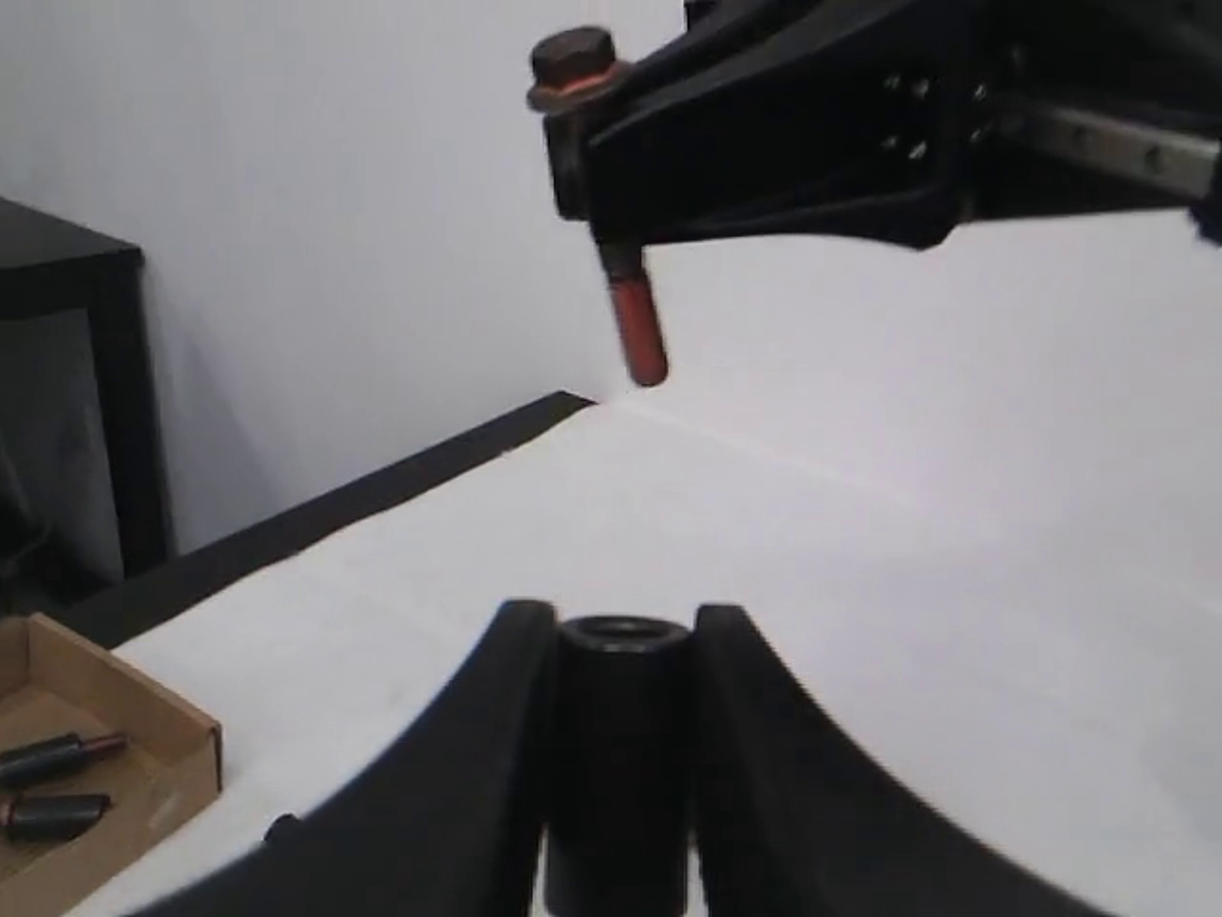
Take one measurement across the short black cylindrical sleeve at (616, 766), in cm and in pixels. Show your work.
Real size ~ 1.5 cm
Edges: (553, 764), (690, 769)
Size in the image = sqrt((690 - 553)**2 + (769 - 764)**2) = 137 px
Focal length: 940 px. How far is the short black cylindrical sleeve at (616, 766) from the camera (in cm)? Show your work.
Depth = focal length * real size / size in the image = 940 * 1.5 / 137 = 10.3 cm
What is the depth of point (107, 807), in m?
0.440
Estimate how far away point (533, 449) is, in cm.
84.1
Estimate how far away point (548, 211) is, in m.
0.924
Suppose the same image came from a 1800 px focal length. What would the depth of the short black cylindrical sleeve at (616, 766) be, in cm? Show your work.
Depth = focal length * real size / size in the image = 1800 * 1.5 / 137 = 19.7 cm
